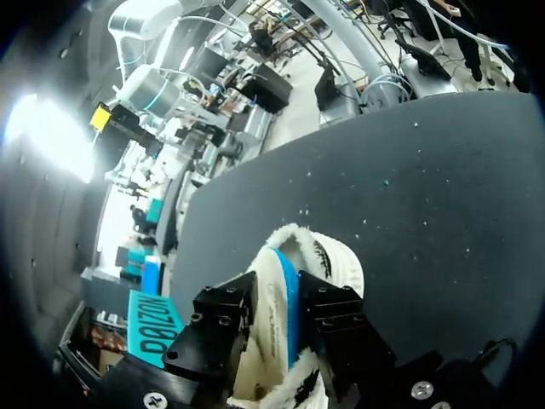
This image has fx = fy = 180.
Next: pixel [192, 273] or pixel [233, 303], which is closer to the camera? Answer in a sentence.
Pixel [233, 303] is in front.
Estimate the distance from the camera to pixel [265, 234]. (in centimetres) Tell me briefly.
21.1 cm, roughly.
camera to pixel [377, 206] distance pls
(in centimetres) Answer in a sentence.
It's 12.5 cm away.
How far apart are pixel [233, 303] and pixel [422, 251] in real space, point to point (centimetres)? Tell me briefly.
Just about 11.9 cm.
